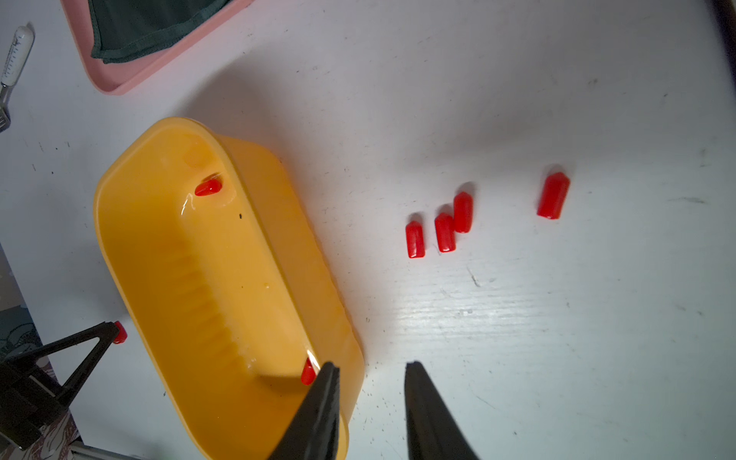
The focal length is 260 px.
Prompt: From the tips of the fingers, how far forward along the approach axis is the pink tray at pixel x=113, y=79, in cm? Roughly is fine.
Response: 22

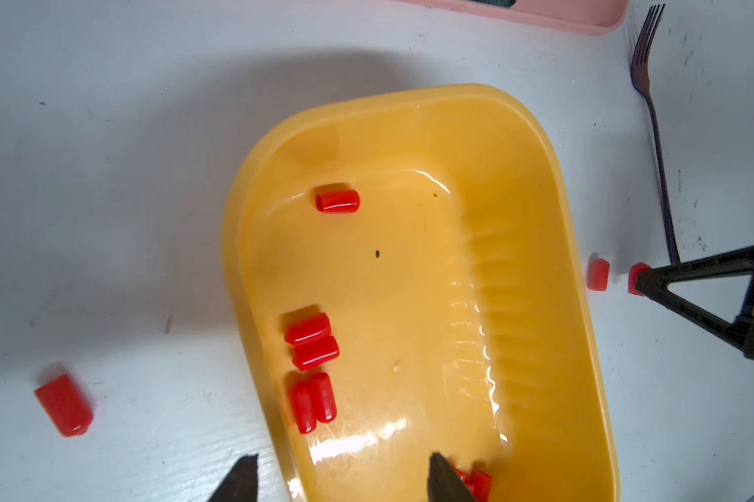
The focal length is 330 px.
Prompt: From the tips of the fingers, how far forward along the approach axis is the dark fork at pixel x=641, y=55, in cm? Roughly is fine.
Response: 28

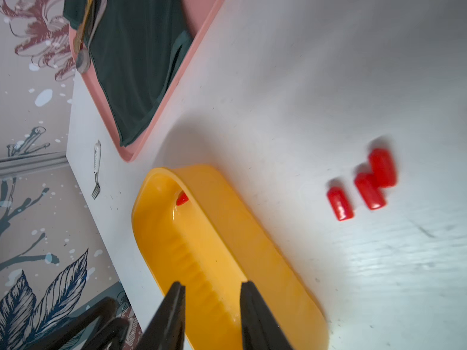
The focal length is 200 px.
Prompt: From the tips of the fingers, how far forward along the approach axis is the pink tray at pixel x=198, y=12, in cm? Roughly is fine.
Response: 18

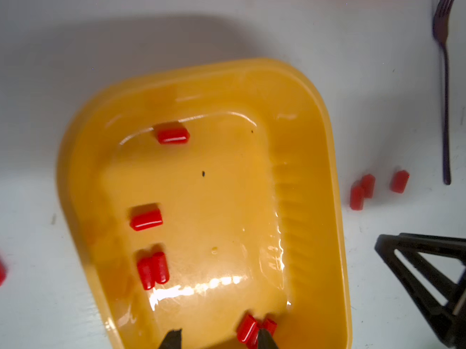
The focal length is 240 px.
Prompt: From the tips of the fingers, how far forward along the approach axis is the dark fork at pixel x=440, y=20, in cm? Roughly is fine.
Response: 25

